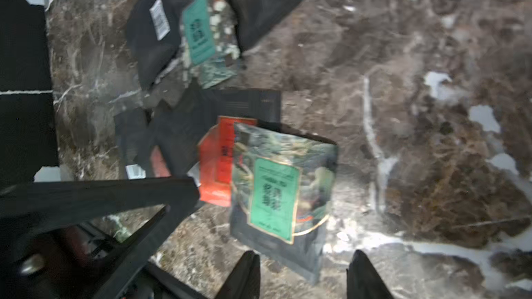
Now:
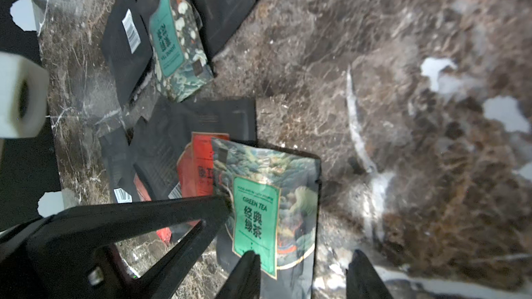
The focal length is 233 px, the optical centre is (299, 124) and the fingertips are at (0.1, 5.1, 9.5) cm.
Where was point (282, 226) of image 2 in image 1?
[301, 199]
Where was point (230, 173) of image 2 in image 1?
[252, 155]
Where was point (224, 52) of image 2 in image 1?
[255, 49]
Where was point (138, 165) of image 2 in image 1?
[161, 142]
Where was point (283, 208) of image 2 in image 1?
[303, 185]
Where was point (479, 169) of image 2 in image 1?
[462, 158]
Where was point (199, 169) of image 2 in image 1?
[222, 149]
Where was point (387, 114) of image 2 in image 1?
[396, 112]
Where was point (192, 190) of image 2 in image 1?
[212, 168]
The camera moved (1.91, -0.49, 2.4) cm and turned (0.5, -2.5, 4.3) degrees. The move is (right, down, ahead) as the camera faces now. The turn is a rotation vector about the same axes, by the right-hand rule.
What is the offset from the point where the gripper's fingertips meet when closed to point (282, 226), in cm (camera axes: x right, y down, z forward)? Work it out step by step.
Same point in image 1: (301, 199)
Lens distortion: small
Corrected for the turn = (301, 199) rotated by (-0.5, 2.5, -4.3) degrees = (317, 201)
Parallax in x = 317 - 282 = 35 px
Pixels from centre = 317 - 299 = 18 px
Depth = (focal length · move right - pixels from centre · move ahead) / parallax = (233 · 1.91 - 18 · 2.4) / 35 = (445.03 - 43.2) / 35 = 401.83 / 35 = 11.5 cm
Right of the camera ≈ -0.9 cm
Down from the camera ≈ 4.7 cm
Offset = (right, down, depth) - fingertips = (-0.9, 4.7, 11.5) - (0.1, 5.1, 9.5) = (-1.0, -0.4, 2.0) cm
Would the fingertips close on that exact spot? no
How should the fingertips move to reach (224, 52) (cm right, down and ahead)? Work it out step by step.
Same point in image 1: (255, 49)
Lens distortion: small
Corrected for the turn = (255, 49) rotated by (-0.5, 2.5, -4.3) degrees = (260, 55)
Parallax in x = 260 - 224 = 36 px
Pixels from centre = 260 - 299 = -39 px
Depth = (focal length · move right - pixels from centre · move ahead) / parallax = (233 · 1.91 - (-39) · 2.4) / 36 = (445.03 - (-93.6)) / 36 = 538.63 / 36 = 15.0 cm
Right of the camera ≈ -4.8 cm
Down from the camera ≈ -4.3 cm
Offset = (right, down, depth) - fingertips = (-4.8, -4.3, 15.0) - (0.1, 5.1, 9.5) = (-4.9, -9.4, 5.5) cm
Would the fingertips close on that exact spot? no
